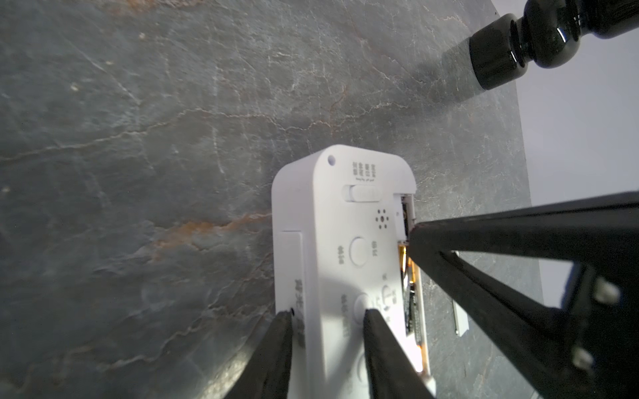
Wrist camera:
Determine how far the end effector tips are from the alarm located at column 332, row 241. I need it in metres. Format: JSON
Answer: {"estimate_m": 0.034}
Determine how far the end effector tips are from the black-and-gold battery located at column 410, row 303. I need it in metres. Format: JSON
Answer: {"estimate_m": 0.053}
